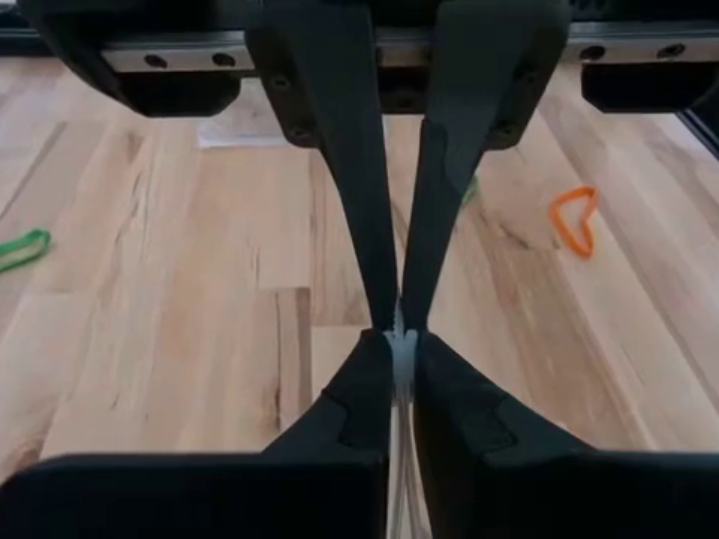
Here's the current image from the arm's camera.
the surface at column 474, row 93 distance from lens: 4.3 in
the surface at column 14, row 36 distance from lens: 19.5 in
the surface at column 198, row 315 distance from lens: 11.5 in
the surface at column 499, row 225 distance from lens: 14.2 in
the surface at column 0, row 337 distance from lens: 10.9 in
